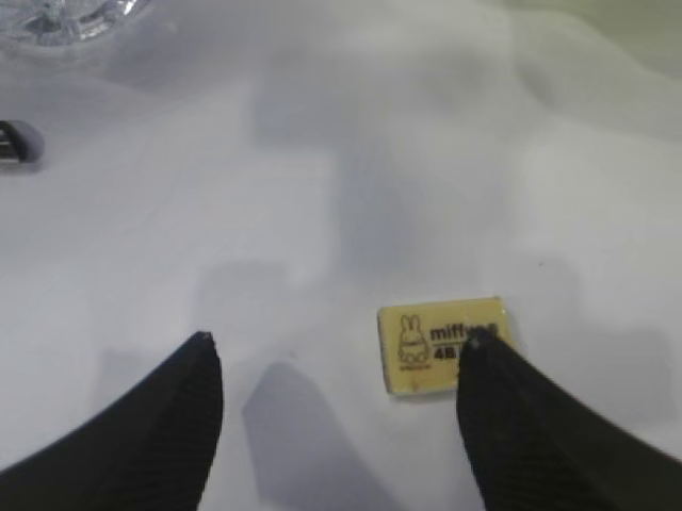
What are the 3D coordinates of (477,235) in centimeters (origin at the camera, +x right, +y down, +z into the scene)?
(3.9, 0.0, 15.3)

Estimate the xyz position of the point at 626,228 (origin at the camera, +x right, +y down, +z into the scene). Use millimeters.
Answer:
(84, -2, 157)

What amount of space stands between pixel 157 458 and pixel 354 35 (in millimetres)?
138

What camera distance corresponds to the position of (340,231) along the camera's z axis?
151mm

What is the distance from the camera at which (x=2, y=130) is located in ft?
0.48

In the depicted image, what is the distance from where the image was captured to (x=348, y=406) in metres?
0.14

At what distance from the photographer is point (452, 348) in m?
0.13

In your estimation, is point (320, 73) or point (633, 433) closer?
point (633, 433)

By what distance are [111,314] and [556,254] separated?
0.12m

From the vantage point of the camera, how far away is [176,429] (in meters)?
0.09

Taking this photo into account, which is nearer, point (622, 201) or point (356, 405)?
point (356, 405)

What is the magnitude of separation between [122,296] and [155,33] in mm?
84

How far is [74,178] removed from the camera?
0.15 meters

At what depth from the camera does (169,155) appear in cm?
15.5

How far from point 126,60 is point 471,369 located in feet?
0.45

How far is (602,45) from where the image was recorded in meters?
0.18

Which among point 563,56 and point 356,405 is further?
point 563,56

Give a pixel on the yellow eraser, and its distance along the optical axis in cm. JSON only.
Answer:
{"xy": [442, 345], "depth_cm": 13.2}
